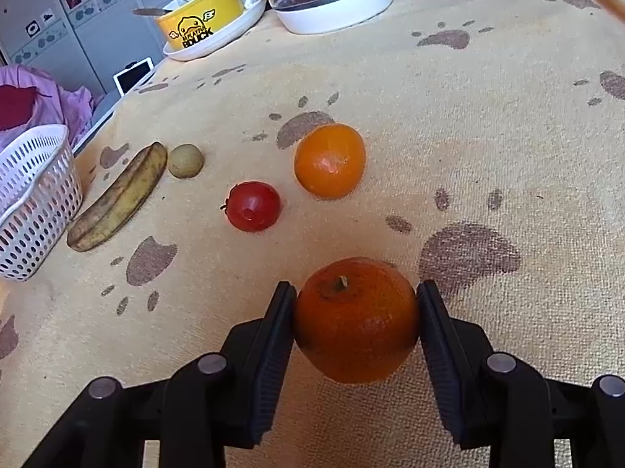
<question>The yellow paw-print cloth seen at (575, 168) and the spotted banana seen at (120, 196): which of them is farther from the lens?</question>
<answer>The spotted banana.</answer>
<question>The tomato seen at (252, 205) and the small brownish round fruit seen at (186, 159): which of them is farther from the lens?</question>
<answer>The small brownish round fruit.</answer>
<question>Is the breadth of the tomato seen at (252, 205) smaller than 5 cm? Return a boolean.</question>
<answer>True</answer>
